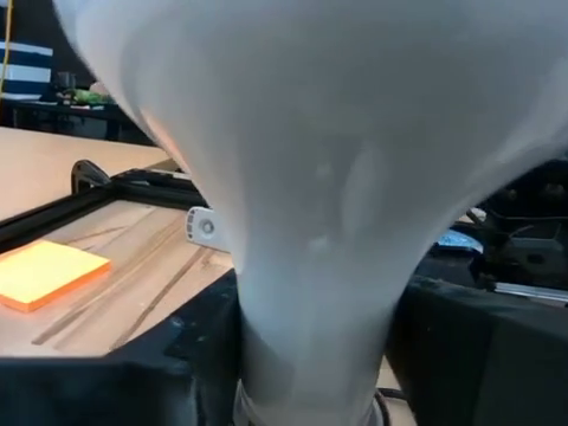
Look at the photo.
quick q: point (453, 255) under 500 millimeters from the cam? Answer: yes
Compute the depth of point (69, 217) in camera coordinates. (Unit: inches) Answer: That's 15.1 inches.
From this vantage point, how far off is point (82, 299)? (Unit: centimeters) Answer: The depth is 25.7 centimeters.
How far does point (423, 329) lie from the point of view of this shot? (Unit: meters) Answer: Somewhere near 0.080 meters.
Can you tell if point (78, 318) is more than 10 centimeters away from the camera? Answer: yes
